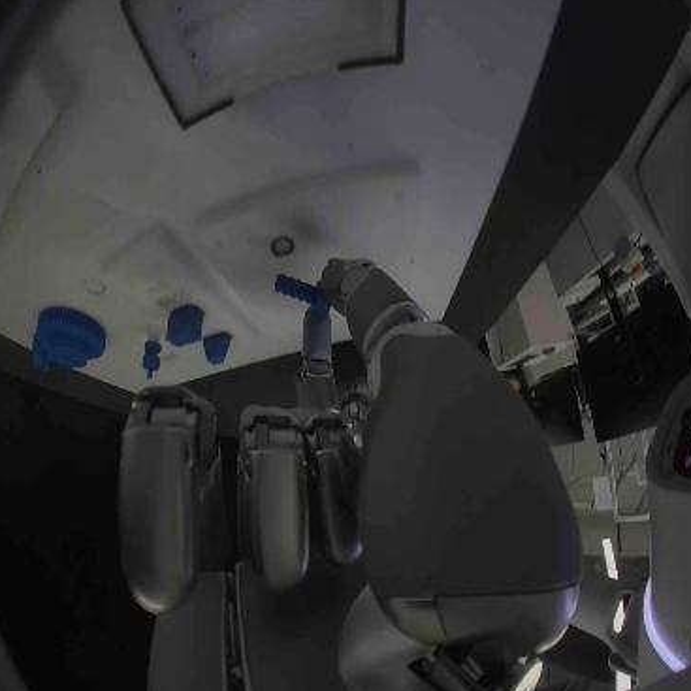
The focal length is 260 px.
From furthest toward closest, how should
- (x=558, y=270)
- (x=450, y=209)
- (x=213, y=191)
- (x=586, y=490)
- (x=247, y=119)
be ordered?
1. (x=586, y=490)
2. (x=558, y=270)
3. (x=450, y=209)
4. (x=213, y=191)
5. (x=247, y=119)

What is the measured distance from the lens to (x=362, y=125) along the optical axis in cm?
8.9

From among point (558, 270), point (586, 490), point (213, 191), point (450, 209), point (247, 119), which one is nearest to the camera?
point (247, 119)

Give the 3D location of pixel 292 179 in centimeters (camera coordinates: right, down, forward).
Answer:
(-2.4, -6.0, 10.6)

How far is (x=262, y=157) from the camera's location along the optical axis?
0.094 meters

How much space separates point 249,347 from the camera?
0.225m

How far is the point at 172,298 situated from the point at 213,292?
0.028 metres

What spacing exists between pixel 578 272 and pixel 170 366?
1102 mm

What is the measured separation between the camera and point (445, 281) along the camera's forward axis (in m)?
0.189

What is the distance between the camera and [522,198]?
0.398ft

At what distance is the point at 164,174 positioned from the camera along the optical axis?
8.6cm

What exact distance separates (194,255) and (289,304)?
71mm

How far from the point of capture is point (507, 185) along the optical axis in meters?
0.114

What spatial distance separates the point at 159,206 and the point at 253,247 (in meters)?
0.051

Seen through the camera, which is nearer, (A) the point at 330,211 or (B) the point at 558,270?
(A) the point at 330,211

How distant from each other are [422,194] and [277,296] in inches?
4.07

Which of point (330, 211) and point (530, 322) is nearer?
point (330, 211)

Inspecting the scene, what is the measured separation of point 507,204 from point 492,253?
4.4 cm

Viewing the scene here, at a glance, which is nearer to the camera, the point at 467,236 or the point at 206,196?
the point at 206,196

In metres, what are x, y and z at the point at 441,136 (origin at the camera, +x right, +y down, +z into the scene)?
(0.039, -0.074, 0.092)

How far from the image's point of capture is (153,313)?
0.147 m

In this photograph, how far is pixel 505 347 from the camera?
127.3 cm

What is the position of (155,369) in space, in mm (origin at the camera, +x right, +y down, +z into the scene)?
(-147, 11, 165)
